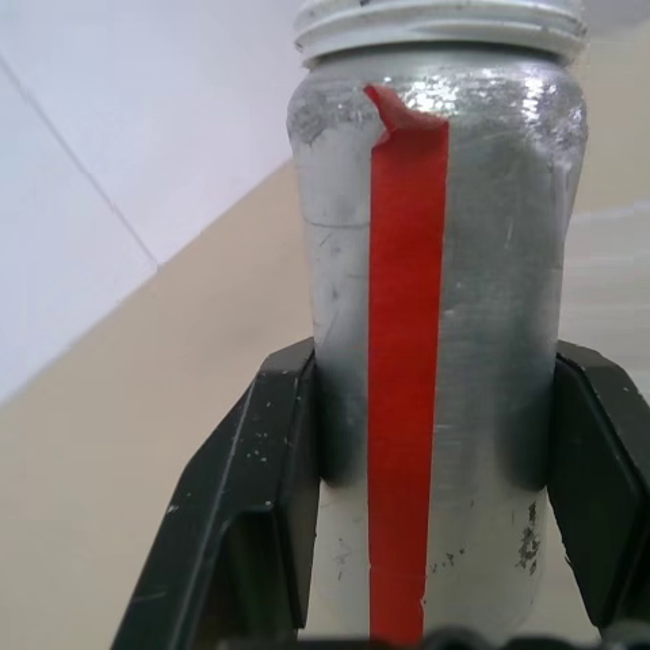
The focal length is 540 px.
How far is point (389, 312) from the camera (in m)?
0.067
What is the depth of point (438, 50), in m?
0.063
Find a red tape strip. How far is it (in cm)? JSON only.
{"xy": [410, 156], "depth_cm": 6.2}
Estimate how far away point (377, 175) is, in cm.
6.3
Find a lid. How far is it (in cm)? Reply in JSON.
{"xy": [329, 26], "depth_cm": 6.5}
